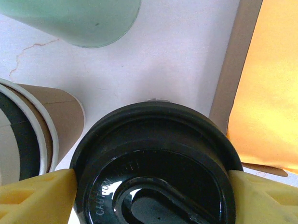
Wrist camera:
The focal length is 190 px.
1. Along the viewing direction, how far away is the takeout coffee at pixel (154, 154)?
Roughly 8.2 centimeters.
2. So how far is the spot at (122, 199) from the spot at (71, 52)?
Close to 16.6 centimeters.
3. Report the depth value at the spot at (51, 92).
Roughly 15.4 centimeters from the viewpoint.
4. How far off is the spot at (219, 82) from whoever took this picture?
About 19.1 centimeters from the camera.
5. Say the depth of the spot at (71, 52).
The spot at (71, 52) sits about 19.7 centimeters away.
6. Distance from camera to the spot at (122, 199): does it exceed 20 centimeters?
No.
